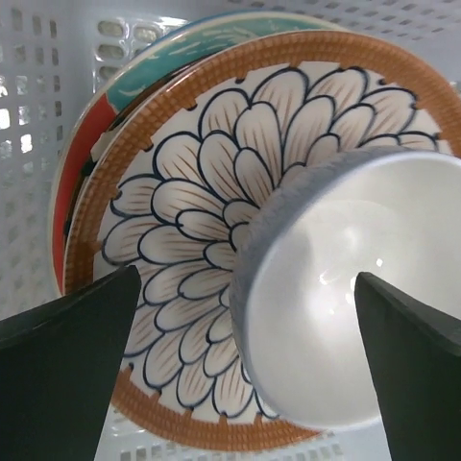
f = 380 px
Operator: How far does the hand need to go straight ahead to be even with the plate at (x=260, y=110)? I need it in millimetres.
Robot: 55 millimetres from the fingertips.
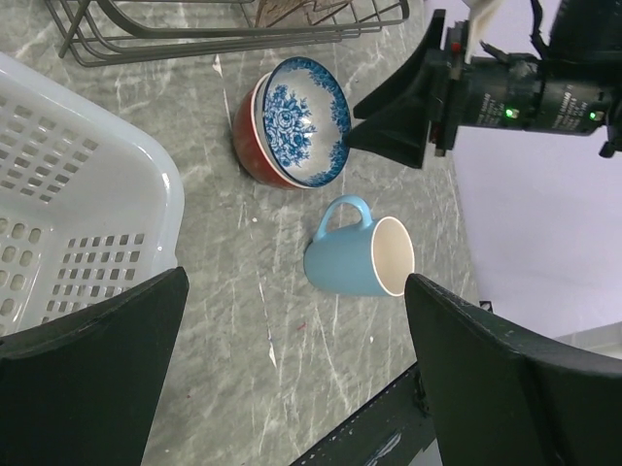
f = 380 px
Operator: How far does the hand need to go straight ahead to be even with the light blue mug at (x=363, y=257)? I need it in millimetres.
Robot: 137 millimetres from the fingertips.
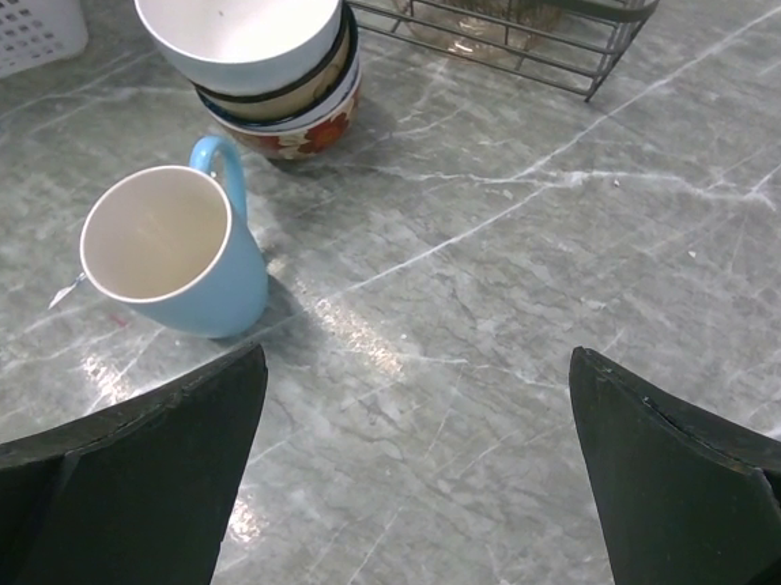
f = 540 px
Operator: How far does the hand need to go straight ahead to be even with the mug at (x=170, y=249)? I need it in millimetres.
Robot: 159 millimetres from the fingertips.
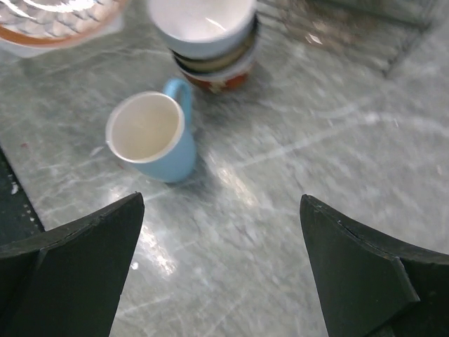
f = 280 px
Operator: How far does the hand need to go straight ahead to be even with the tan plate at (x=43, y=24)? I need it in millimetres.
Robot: 198 millimetres from the fingertips.
